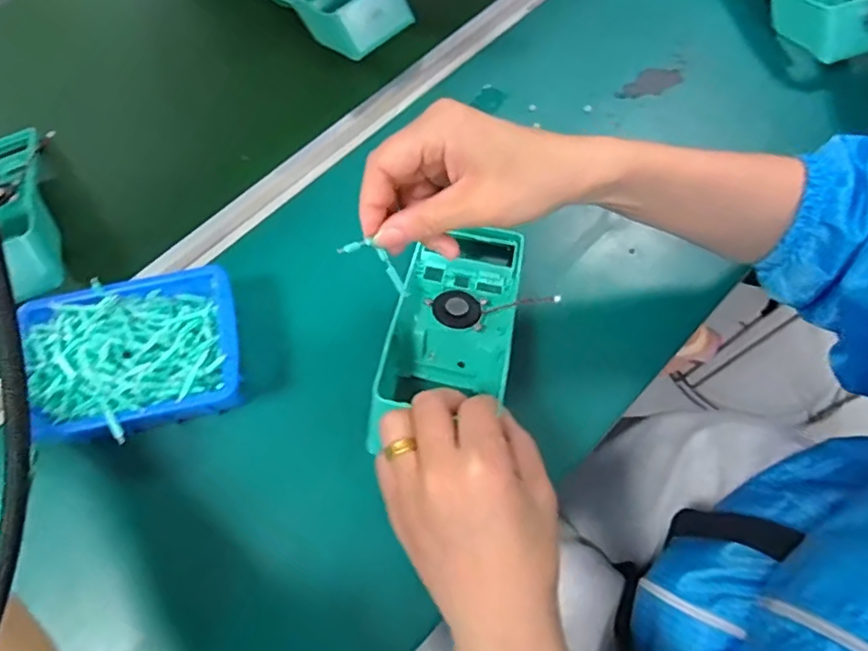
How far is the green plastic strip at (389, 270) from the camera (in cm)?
34.2
